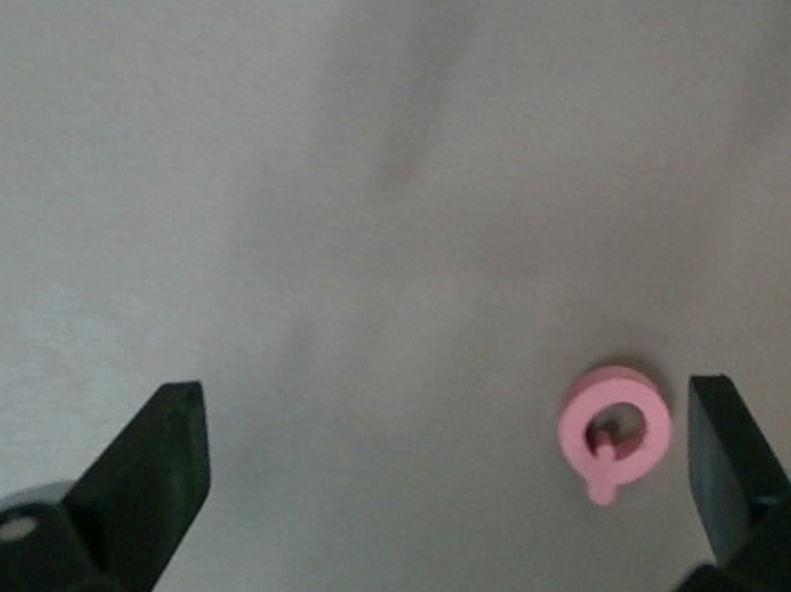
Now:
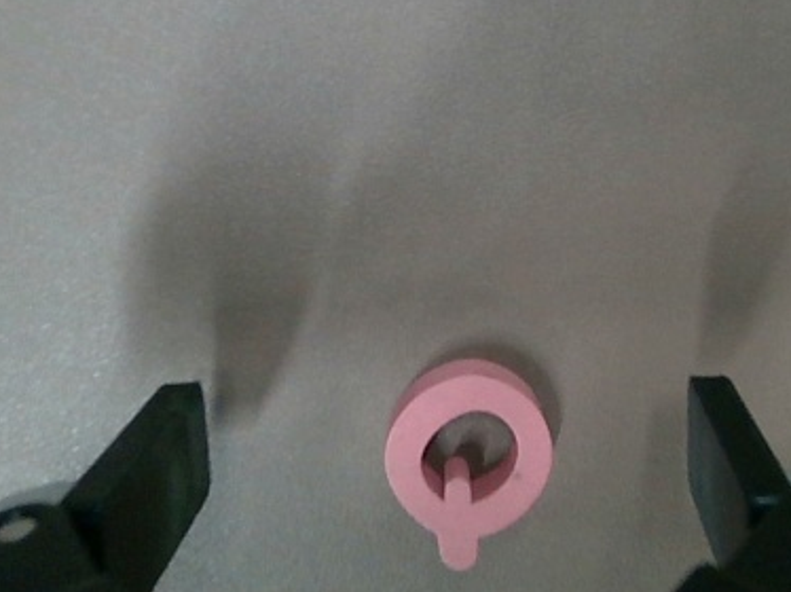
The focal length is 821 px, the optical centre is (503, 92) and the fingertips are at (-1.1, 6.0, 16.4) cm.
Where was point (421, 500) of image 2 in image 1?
[582, 457]
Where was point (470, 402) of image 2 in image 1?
[619, 396]
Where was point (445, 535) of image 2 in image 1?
[593, 482]
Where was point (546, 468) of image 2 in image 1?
[666, 441]
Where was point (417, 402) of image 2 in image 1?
[584, 394]
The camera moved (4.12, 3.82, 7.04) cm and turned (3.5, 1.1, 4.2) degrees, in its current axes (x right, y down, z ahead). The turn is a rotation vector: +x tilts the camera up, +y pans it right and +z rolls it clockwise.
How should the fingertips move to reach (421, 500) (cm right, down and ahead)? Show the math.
In image 1: (582, 457)
Lens distortion: small
Without the rotation = (582, 457) rotated by (-3.5, -1.1, -4.2) degrees = (597, 511)
Disparity in x = 597 - 421 = 176 px
Pixels from centre = 597 - 503 = 94 px
Depth = (focal length * move right - pixels from centre * move ahead) / disparity = (821 * 4.12 - 94 * 7.04) / 176 = (3382.52 - 661.76) / 176 = 2720.76 / 176 = 15.5 cm
Right of the camera = (x - centre x) * depth / focal length = (421 - 503) * 15.5 / 821 = -1.5 cm
Down from the camera = (y - centre y) * depth / focal length = (500 - 92) * 15.5 / 821 = 7.7 cm
From the fingertips = (right, down, depth) - fingertips = (-1.5, 7.7, 15.5) - (-1.1, 6.0, 16.4) = (-0.4, 1.7, -0.9) cm
Would the fingertips close on that exact spot? maybe
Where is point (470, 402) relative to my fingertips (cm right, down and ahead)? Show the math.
In image 1: (619, 396)
Lens distortion: small
Without the rotation = (619, 396) rotated by (-3.5, -1.1, -4.2) degrees = (630, 444)
Disparity in x = 630 - 470 = 160 px
Pixels from centre = 630 - 503 = 127 px
Depth = (focal length * move right - pixels from centre * move ahead) / disparity = (821 * 4.12 - 127 * 7.04) / 160 = (3382.52 - 894.08) / 160 = 2488.44 / 160 = 15.6 cm
Right of the camera = (x - centre x) * depth / focal length = (470 - 503) * 15.6 / 821 = -0.6 cm
Down from the camera = (y - centre y) * depth / focal length = (402 - 92) * 15.6 / 821 = 5.9 cm
From the fingertips = (right, down, depth) - fingertips = (-0.6, 5.9, 15.6) - (-1.1, 6.0, 16.4) = (0.5, -0.1, -0.8) cm
Would the fingertips close on that exact spot? yes
